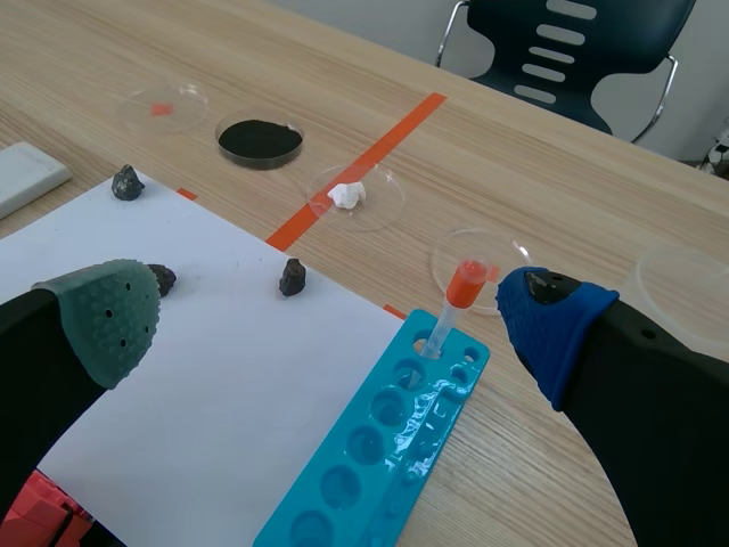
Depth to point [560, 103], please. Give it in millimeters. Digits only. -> 1156
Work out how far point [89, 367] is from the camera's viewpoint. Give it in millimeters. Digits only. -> 89
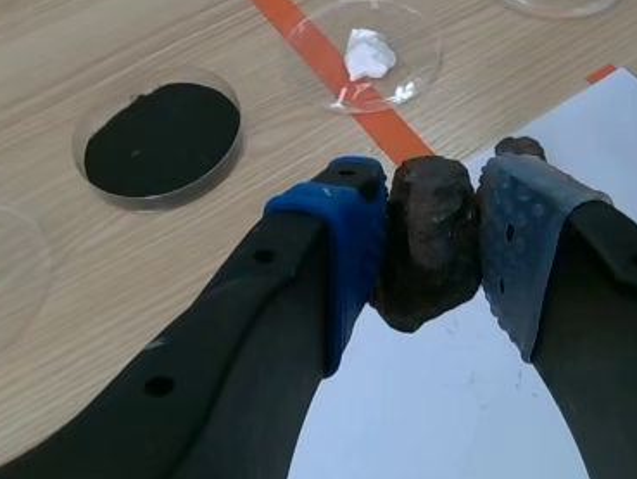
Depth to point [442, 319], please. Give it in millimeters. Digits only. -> 294
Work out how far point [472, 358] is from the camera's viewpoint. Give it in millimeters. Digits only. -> 283
